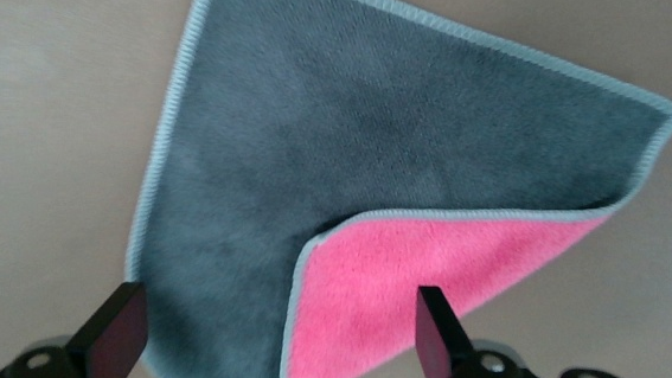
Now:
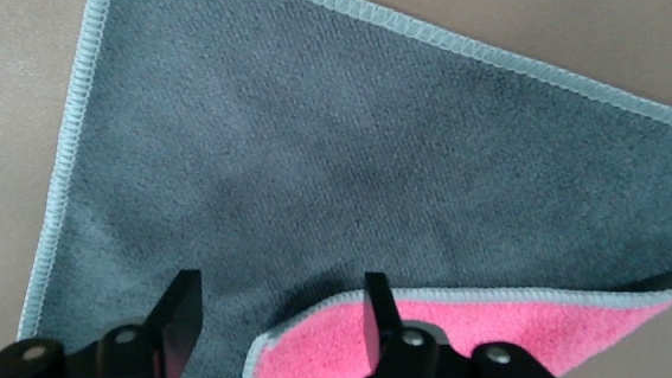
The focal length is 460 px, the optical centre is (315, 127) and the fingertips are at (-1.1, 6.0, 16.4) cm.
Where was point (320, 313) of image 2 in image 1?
[350, 227]
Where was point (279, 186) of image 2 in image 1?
[322, 132]
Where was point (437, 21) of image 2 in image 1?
[437, 11]
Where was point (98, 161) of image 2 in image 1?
[193, 112]
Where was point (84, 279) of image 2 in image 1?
[177, 202]
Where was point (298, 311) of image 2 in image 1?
[334, 228]
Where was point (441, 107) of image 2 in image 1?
[439, 73]
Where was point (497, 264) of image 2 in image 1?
[480, 192]
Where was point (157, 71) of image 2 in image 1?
[238, 46]
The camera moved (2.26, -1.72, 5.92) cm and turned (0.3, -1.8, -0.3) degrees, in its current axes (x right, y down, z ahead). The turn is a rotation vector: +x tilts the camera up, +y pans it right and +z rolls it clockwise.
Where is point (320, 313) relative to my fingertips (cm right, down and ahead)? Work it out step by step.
In image 1: (350, 227)
Lens distortion: small
Corrected for the turn = (350, 227) rotated by (-0.3, 1.8, 0.3) degrees = (364, 230)
Disparity in y = 230 - 313 = -83 px
Pixels from centre = 230 - 127 = 103 px
Depth = (focal length * move down - pixels from centre * move ahead) / disparity = (460 * (-1.72) - 103 * 5.92) / (-83) = (-791.2 - 609.76) / (-83) = -1400.96 / (-83) = 16.9 cm
Right of the camera = (x - centre x) * depth / focal length = (320 - 315) * 16.9 / 460 = 0.2 cm
Down from the camera = (y - centre y) * depth / focal length = (313 - 127) * 16.9 / 460 = 6.8 cm
Offset = (right, down, depth) - fingertips = (0.2, 6.8, 16.9) - (-1.1, 6.0, 16.4) = (1.3, 0.8, 0.5) cm
If I closed now, would that point be between the fingertips? yes
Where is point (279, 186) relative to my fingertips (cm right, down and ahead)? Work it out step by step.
In image 1: (322, 132)
Lens distortion: small
Corrected for the turn = (322, 132) rotated by (-0.3, 1.8, 0.3) degrees = (336, 134)
Disparity in x = 336 - 279 = 57 px
Pixels from centre = 336 - 315 = 21 px
Depth = (focal length * move right - pixels from centre * move ahead) / disparity = (460 * 2.26 - 21 * 5.92) / 57 = (1039.6 - 124.32) / 57 = 915.28 / 57 = 16.1 cm
Right of the camera = (x - centre x) * depth / focal length = (279 - 315) * 16.1 / 460 = -1.3 cm
Down from the camera = (y - centre y) * depth / focal length = (186 - 127) * 16.1 / 460 = 2.1 cm
Offset = (right, down, depth) - fingertips = (-1.3, 2.1, 16.1) - (-1.1, 6.0, 16.4) = (-0.2, -3.9, -0.3) cm
If I closed now, would that point be between the fingertips? no
